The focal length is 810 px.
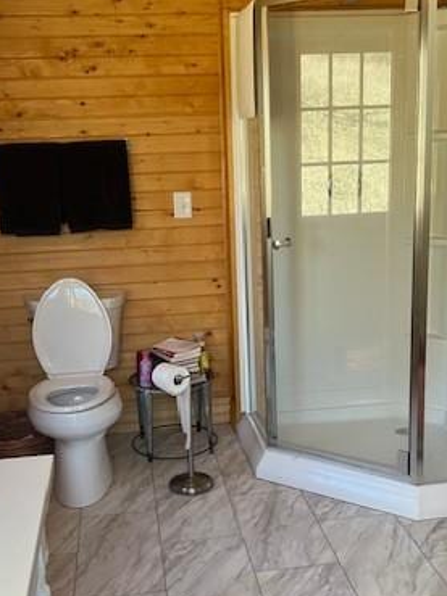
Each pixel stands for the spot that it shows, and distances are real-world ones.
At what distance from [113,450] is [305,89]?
1905 millimetres

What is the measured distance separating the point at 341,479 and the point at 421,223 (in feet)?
3.56

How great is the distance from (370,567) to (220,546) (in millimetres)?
562

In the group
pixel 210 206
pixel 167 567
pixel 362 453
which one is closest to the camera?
pixel 167 567

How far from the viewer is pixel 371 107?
139 inches

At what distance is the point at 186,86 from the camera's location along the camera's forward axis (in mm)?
3824

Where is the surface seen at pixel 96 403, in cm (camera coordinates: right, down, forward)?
(-52, 43, 329)

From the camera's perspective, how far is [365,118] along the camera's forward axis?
3553 mm

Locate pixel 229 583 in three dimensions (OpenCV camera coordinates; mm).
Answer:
(21, 974, 2676)

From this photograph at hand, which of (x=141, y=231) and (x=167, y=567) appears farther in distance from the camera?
(x=141, y=231)

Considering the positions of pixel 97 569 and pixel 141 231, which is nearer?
pixel 97 569

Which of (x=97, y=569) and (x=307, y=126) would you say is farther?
(x=307, y=126)

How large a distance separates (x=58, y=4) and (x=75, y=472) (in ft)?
6.76

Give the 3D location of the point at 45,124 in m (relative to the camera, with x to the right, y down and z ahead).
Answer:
(-0.81, -0.79, 3.78)

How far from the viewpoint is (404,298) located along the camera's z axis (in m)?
3.54

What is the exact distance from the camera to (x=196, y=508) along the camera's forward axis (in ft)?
10.7

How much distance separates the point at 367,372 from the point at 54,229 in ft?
5.25

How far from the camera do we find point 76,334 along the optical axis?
3.69 m

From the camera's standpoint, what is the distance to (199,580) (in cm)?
271

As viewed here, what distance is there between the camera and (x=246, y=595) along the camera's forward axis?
2603 mm

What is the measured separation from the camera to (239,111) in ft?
12.0

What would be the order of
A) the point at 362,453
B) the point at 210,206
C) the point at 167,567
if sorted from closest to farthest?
1. the point at 167,567
2. the point at 362,453
3. the point at 210,206

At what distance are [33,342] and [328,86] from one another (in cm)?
178
